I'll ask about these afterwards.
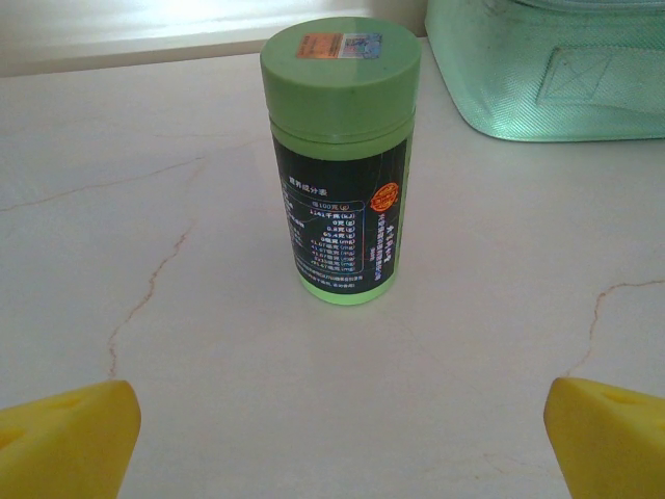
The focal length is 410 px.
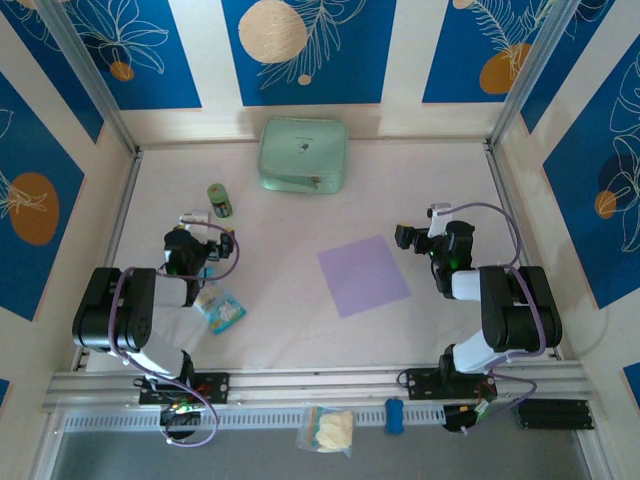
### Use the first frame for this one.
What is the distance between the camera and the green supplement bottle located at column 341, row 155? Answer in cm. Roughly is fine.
Judging by eye, the green supplement bottle located at column 341, row 155 is 12 centimetres from the camera.

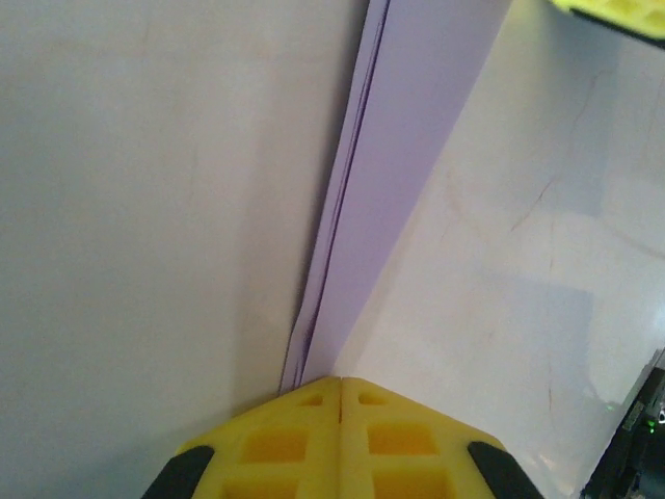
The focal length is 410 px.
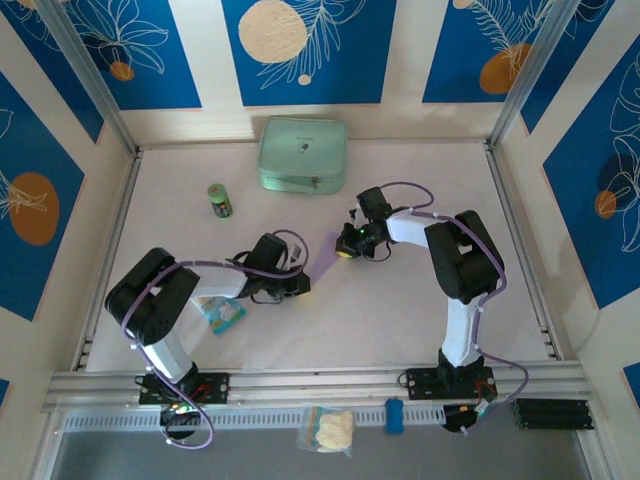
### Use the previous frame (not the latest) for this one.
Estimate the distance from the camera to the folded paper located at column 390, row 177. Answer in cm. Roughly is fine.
The camera depth at the folded paper located at column 390, row 177 is 9 centimetres.

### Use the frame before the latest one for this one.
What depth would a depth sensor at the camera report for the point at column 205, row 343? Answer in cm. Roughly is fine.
Relative to the camera, the point at column 205, row 343 sits at a depth of 7 centimetres.

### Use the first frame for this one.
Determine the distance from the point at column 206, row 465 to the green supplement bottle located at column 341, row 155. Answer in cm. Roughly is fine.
Measured in 3D, the distance from the point at column 206, row 465 to the green supplement bottle located at column 341, row 155 is 12 centimetres.

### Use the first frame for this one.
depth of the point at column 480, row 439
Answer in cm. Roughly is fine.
From where the picture was taken, the point at column 480, row 439 is about 15 centimetres away.

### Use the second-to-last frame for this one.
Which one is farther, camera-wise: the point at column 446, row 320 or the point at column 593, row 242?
Comparing the point at column 593, row 242 and the point at column 446, row 320, the more distant object is the point at column 593, row 242.

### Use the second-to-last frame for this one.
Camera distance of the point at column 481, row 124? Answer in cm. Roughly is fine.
The camera is separated from the point at column 481, row 124 by 12 centimetres.

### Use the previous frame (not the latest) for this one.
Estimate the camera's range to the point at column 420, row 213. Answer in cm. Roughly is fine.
The z-distance from the camera to the point at column 420, row 213 is 10 centimetres.

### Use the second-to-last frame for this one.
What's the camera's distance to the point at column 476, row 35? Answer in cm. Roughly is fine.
Measured from the camera, the point at column 476, row 35 is 11 centimetres away.

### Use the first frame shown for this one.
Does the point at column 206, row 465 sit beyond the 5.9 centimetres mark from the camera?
Yes.

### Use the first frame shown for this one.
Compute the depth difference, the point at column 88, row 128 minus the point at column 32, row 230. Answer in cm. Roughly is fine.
Relative to the camera, the point at column 88, row 128 is deeper than the point at column 32, row 230 by 7 centimetres.

